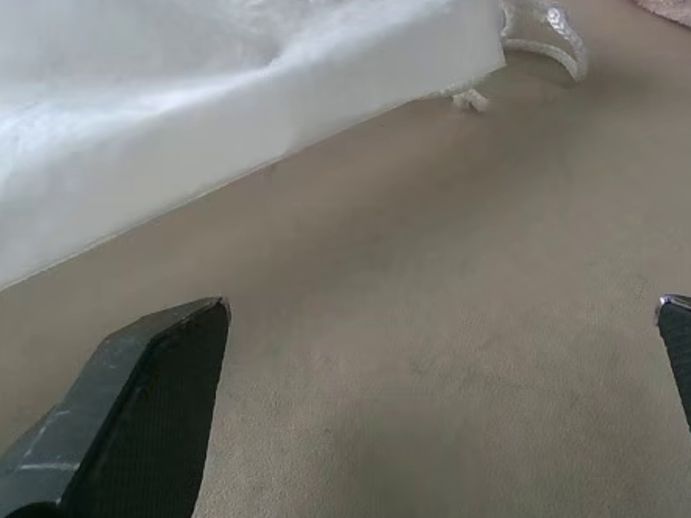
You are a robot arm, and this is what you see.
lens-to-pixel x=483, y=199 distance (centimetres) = 15.6
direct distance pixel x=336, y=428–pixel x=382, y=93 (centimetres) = 6.9
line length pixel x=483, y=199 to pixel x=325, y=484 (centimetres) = 8.1
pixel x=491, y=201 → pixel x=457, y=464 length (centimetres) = 6.9
